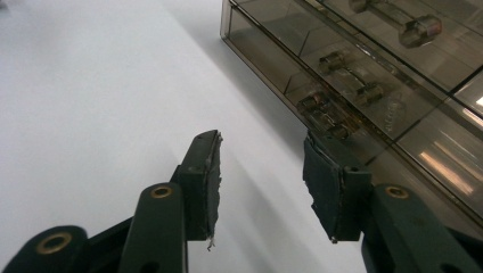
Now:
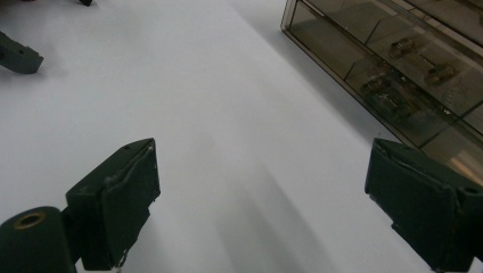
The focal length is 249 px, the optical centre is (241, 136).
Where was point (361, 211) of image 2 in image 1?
[292, 248]
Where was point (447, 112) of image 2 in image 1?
[380, 134]
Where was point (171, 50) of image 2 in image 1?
[91, 63]
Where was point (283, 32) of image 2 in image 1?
[223, 40]
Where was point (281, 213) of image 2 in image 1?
[198, 258]
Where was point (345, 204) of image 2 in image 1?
[274, 241]
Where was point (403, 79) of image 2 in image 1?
[338, 96]
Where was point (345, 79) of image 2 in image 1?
[285, 93]
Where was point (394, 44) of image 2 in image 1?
[322, 59]
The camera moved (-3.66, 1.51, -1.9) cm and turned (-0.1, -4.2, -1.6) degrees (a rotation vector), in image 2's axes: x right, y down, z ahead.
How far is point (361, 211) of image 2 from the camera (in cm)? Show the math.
Same point in image 1: (292, 248)
Lens distortion: small
With the camera's turn undone = (292, 248) rotated by (0.1, 4.2, 1.6) degrees = (308, 251)
Shift in x = 308 - 361 = -53 px
Pixels from centre = 308 - 241 = 67 px
Depth = (focal length * move right - pixels from centre * move ahead) / shift = (249 * (-3.66) - 67 * (-1.9)) / (-53) = (-911.34 - (-127.3)) / (-53) = -784.04 / (-53) = 14.8 cm
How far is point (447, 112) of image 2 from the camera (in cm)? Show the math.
Same point in image 1: (380, 134)
Lens distortion: small
With the camera's turn undone = (380, 134) rotated by (0.1, 4.2, 1.6) degrees = (405, 138)
Shift in x = 405 - 447 = -42 px
Pixels from centre = 405 - 241 = 164 px
Depth = (focal length * move right - pixels from centre * move ahead) / shift = (249 * (-3.66) - 164 * (-1.9)) / (-42) = (-911.34 - (-311.6)) / (-42) = -599.74 / (-42) = 14.3 cm
